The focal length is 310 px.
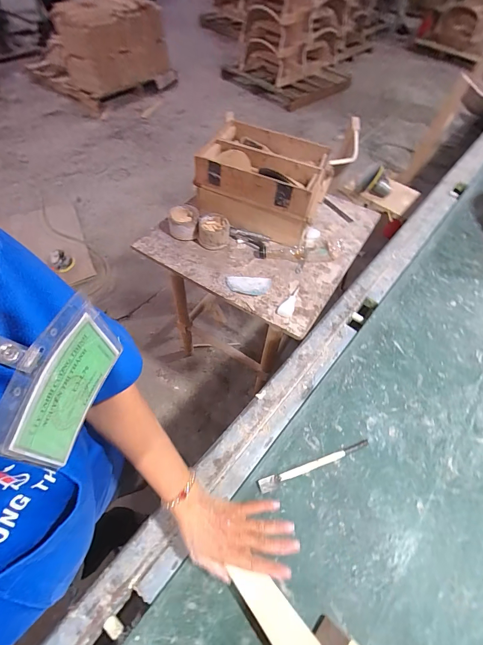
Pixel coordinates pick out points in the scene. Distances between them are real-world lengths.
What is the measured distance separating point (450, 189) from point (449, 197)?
4.5 cm

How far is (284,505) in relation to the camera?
1.598 ft

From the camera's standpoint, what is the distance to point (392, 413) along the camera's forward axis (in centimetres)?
58.4

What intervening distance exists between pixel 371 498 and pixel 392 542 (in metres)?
0.061

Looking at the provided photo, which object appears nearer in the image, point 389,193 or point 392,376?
point 392,376

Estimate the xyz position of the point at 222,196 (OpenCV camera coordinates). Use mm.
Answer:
(-51, -334, 827)

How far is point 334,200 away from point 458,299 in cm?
49.4

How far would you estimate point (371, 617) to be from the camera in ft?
1.382

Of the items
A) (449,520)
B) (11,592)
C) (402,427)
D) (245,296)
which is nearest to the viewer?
(11,592)

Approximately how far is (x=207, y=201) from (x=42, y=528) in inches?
31.92

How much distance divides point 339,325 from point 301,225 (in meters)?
0.285

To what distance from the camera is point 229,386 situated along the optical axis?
1305mm

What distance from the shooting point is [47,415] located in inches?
7.58

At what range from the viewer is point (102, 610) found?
1.351 ft

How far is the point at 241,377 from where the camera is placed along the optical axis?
131.7 centimetres

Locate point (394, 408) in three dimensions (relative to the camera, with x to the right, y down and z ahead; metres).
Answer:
(0.293, 0.164, 0.590)

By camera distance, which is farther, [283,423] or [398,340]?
[398,340]

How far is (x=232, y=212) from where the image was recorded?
852 mm

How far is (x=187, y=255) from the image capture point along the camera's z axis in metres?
0.818

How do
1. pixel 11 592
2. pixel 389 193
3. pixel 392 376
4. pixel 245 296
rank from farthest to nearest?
pixel 389 193
pixel 245 296
pixel 392 376
pixel 11 592

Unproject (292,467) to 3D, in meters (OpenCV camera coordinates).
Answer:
(0.085, 0.241, 0.515)

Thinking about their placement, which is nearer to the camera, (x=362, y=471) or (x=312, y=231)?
(x=362, y=471)

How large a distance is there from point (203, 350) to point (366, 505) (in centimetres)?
97.6
